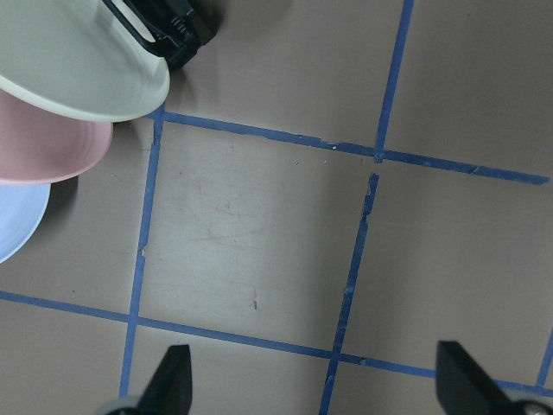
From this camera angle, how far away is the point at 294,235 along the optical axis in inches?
17.55

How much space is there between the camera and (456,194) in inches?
16.96

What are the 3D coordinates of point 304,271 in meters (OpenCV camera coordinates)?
(0.027, 0.074, 0.452)

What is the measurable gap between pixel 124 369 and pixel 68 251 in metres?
0.16

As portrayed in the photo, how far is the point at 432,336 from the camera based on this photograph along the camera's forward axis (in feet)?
1.50

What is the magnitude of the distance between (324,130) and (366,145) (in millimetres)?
48

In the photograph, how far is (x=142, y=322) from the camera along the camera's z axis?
46.9 cm

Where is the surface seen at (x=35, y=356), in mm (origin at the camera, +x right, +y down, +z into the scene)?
(-295, 181, 480)

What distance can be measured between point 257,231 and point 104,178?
0.18 metres

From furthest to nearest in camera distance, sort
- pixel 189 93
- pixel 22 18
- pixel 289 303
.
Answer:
pixel 289 303, pixel 189 93, pixel 22 18

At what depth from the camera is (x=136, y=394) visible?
483 mm

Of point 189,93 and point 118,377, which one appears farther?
point 118,377

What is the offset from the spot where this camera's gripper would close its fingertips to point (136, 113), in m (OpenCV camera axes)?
(-0.141, -0.142, 0.198)

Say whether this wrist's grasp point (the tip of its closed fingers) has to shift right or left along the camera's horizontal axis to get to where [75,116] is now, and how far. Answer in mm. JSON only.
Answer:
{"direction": "left", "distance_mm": 178}

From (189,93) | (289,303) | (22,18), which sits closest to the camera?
(22,18)

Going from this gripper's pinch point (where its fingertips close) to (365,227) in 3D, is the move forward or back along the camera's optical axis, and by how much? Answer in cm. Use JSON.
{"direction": "forward", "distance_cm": 28.1}

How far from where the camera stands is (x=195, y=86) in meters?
0.42

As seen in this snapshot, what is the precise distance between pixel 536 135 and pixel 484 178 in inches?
2.68

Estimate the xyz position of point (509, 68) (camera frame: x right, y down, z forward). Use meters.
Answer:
(0.236, -0.142, 0.410)

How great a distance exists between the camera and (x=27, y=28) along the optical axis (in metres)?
0.33

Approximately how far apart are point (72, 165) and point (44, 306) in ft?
0.63

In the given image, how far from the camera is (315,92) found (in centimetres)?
42.1

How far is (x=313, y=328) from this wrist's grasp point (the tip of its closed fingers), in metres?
0.31

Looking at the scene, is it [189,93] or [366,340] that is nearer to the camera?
[189,93]

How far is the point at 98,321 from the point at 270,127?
0.991 ft

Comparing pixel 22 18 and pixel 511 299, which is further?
pixel 511 299

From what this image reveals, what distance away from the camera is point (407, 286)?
45.0cm
